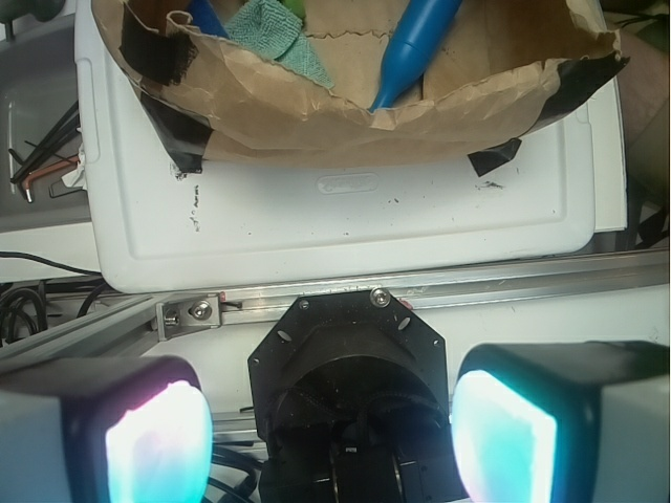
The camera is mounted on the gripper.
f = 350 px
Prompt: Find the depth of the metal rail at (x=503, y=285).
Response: 0.260 meters

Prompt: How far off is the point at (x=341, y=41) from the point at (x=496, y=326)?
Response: 0.247 meters

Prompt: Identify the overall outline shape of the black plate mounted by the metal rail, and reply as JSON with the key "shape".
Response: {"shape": "octagonal"}

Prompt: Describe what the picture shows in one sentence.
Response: A robot's gripper with two glowing fingertips is above a workspace with a black mounting plate on a metal frame, and beyond it a taped brown paper bag holding a few items sits on a white plastic surface.

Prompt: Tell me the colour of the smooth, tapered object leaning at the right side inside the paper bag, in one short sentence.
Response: It is blue.

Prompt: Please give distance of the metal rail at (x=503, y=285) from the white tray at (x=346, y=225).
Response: 0.129 meters

